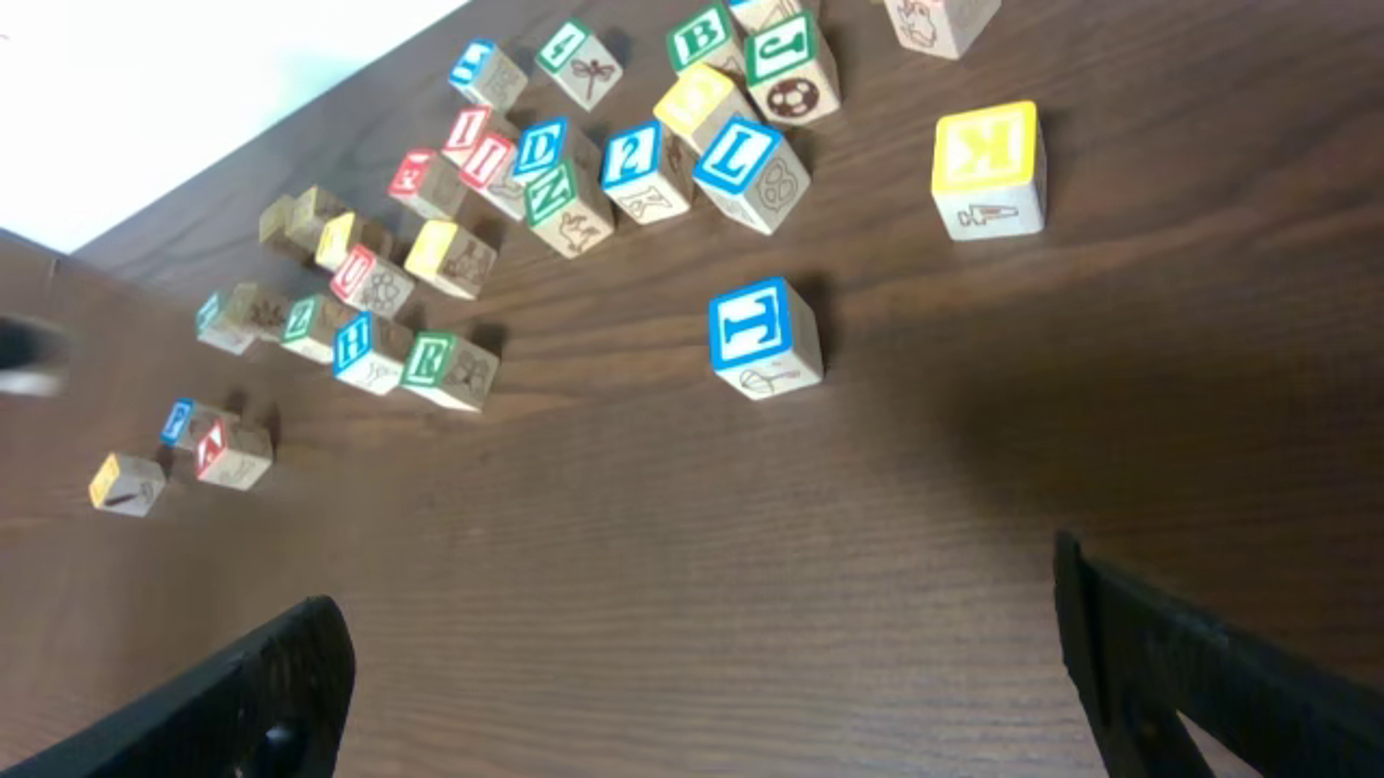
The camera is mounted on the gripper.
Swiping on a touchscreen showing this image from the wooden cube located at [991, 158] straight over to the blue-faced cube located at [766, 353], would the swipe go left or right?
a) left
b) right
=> a
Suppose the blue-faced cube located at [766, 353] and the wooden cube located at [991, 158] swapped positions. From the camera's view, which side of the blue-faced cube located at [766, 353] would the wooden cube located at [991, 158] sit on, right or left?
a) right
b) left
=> b
